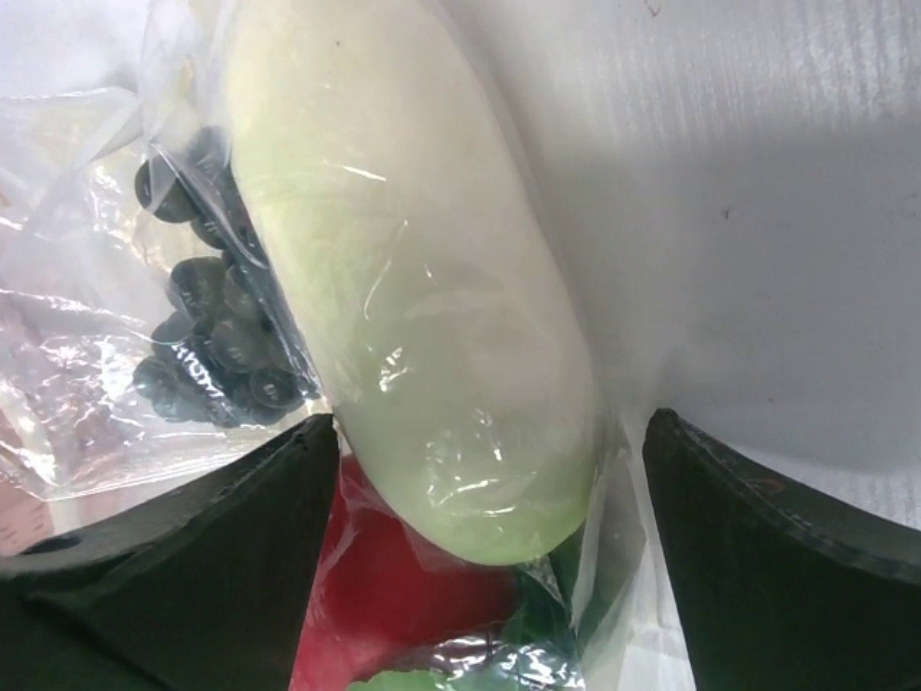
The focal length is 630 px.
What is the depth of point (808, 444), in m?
0.134
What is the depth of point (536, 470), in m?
0.129
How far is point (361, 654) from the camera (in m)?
0.143
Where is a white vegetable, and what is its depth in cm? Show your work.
Pixel: (406, 288)
Endpoints: (293, 316), (536, 221)
Size in the image = sqrt((536 - 293)^2 + (316 - 221)^2) = 261 px
True size ≈ 5.5 cm
Depth = focal length * true size / size in the image = 630 * 5.5 / 261 = 13.3 cm
